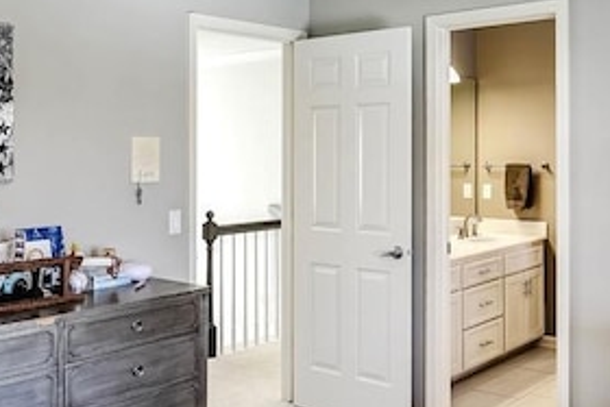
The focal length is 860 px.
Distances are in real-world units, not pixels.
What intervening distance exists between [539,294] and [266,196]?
291 centimetres

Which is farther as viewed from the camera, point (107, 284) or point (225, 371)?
point (225, 371)

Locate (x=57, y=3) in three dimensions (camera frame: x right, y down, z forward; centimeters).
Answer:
(-103, -83, 369)

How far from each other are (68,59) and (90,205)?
2.04 ft

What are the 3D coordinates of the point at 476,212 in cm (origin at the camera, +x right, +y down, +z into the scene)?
(130, 8, 658)

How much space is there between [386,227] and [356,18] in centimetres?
118

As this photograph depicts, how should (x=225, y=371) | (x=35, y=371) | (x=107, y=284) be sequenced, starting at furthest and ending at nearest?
1. (x=225, y=371)
2. (x=107, y=284)
3. (x=35, y=371)

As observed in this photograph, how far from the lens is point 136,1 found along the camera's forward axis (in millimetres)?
4021

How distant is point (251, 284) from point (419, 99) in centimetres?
255

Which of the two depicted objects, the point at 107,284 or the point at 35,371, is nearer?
the point at 35,371

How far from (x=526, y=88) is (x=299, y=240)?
242cm

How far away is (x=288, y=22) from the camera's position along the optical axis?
490 cm

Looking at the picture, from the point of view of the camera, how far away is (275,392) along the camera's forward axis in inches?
205

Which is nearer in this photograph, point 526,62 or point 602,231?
point 602,231

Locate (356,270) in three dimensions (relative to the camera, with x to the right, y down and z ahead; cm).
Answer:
(28, 37, 463)

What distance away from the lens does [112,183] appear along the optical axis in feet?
12.8

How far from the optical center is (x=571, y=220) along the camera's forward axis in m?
3.99

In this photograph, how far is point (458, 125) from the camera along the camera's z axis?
665cm

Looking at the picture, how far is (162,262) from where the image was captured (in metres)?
4.10

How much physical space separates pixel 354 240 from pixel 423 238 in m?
0.38

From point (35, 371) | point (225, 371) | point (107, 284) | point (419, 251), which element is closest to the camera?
point (35, 371)

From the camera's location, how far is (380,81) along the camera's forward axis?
14.8ft

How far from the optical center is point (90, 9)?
382 cm
